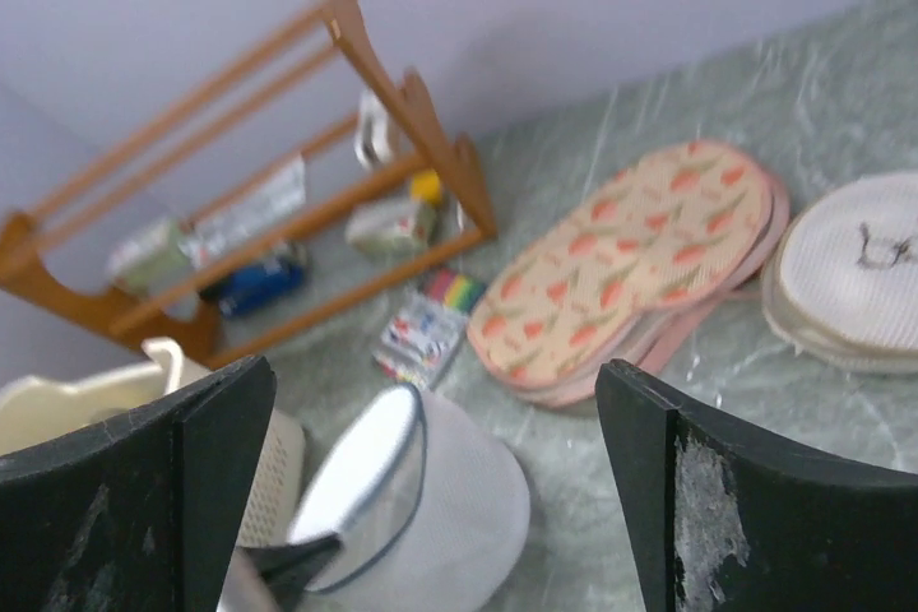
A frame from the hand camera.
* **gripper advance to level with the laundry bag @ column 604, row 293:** 25.6 cm
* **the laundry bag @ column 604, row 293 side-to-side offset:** 14.3 cm right
